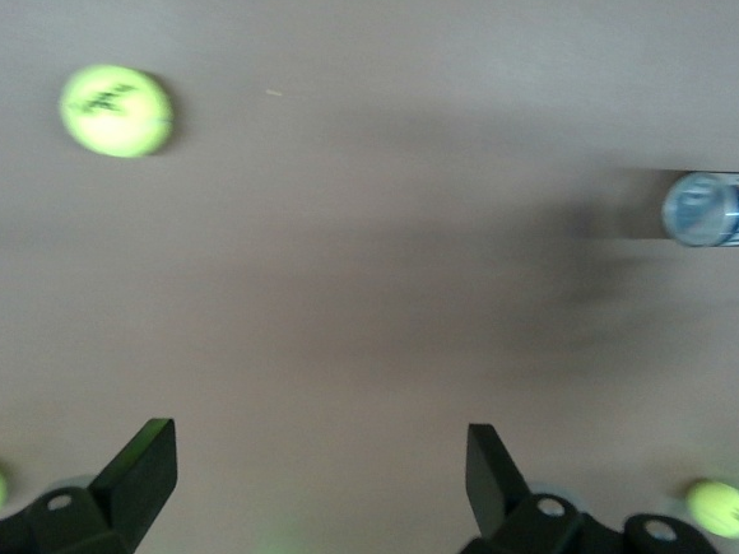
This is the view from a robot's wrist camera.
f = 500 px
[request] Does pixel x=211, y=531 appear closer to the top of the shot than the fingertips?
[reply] no
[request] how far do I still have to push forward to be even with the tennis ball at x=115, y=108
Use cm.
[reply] 20.5 cm
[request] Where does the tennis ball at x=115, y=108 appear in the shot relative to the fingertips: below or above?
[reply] above
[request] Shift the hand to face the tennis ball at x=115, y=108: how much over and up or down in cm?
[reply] left by 16.2 cm, up by 15.7 cm
